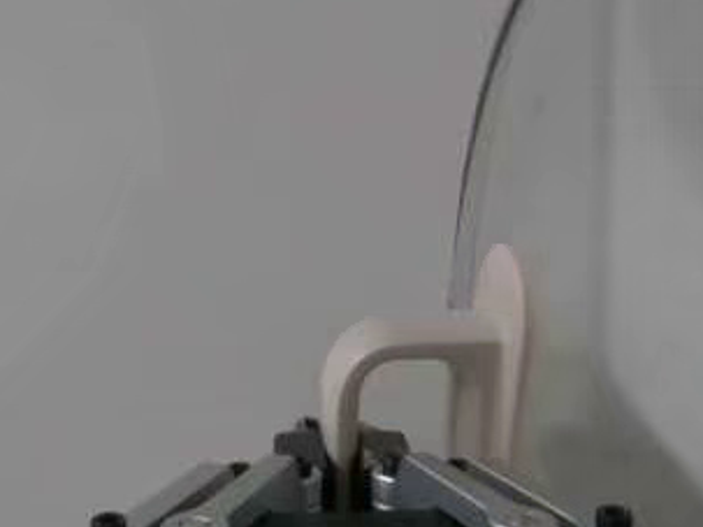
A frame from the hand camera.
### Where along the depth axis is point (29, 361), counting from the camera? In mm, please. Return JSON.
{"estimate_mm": 614}

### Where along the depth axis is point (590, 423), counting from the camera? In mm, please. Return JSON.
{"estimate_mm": 645}

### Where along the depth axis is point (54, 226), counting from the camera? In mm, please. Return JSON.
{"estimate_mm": 585}

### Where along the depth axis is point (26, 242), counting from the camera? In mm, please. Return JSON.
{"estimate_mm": 587}

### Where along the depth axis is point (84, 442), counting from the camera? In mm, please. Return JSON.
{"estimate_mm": 637}

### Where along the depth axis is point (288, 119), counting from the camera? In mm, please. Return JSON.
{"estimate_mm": 579}

